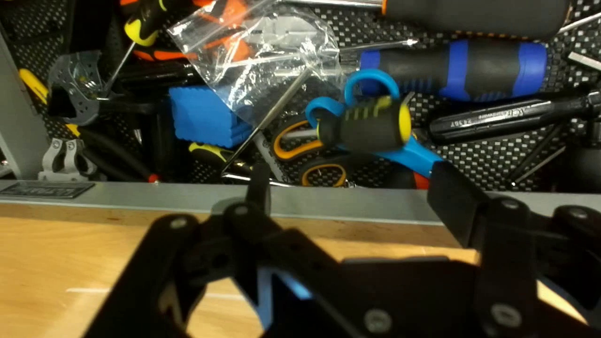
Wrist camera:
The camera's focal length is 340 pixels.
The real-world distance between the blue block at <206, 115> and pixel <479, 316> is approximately two hundred seventy-six millimetres.
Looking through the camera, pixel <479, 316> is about sixty-nine millimetres away.
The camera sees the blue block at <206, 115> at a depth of three hundred six millimetres.
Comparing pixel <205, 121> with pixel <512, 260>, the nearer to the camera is pixel <512, 260>.
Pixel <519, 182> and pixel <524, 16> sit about one hundred thirty-five millimetres from each other.
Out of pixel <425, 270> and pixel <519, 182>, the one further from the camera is pixel <519, 182>.
